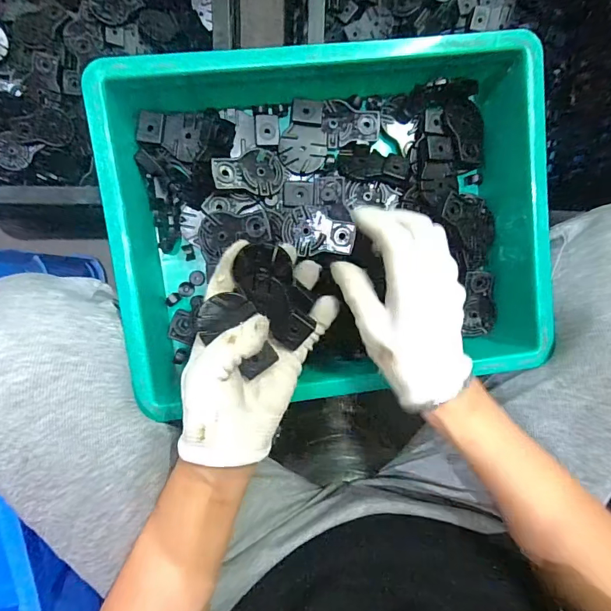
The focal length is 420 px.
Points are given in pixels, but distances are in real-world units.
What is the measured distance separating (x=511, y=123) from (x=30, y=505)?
0.455 m

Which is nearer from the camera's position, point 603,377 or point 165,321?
point 603,377

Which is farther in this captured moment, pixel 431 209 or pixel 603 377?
pixel 431 209

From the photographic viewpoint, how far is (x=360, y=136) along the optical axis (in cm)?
38.4

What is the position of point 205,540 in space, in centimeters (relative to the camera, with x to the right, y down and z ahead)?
(-6.9, 16.2, 29.1)

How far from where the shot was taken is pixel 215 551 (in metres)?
0.301

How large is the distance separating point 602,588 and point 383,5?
62.9 cm

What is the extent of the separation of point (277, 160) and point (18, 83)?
0.337 metres

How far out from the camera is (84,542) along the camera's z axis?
29.1 cm

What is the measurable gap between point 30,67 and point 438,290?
0.509 metres

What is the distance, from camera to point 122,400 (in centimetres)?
29.9

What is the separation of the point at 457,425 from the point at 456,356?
48 mm

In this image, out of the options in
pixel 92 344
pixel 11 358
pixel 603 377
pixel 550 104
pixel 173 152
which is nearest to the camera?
pixel 11 358

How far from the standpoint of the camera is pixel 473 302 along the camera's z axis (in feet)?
1.338

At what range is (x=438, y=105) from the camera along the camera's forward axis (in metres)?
0.377

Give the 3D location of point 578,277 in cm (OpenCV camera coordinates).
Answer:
(21.7, -2.2, 33.8)

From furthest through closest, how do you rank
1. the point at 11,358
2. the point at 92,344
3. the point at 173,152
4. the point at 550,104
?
the point at 550,104 > the point at 173,152 > the point at 92,344 > the point at 11,358

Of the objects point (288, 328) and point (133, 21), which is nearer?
point (288, 328)

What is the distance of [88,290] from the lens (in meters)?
0.315

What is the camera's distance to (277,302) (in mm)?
305

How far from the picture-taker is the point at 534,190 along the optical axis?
341 millimetres

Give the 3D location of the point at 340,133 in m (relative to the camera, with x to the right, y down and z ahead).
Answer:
(0.031, -0.155, 0.383)

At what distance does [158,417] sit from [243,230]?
164mm
